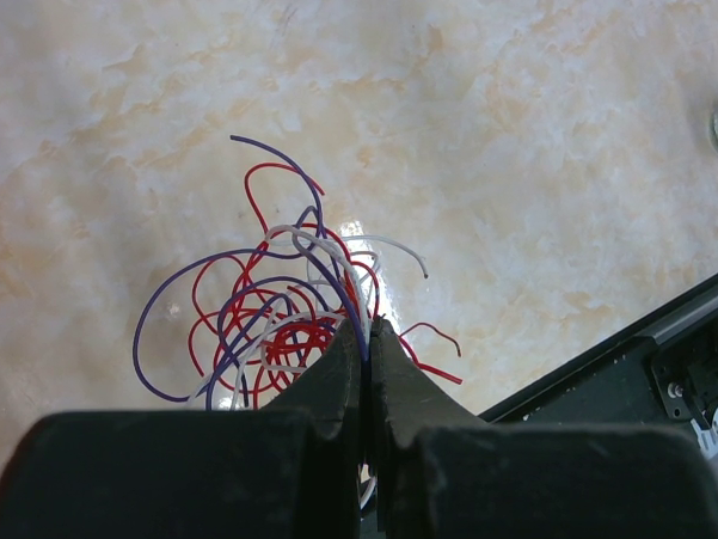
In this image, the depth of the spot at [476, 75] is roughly 36.5 cm.
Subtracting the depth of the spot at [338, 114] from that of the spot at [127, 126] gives -4.4 cm.
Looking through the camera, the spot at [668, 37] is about 43.9 cm away.
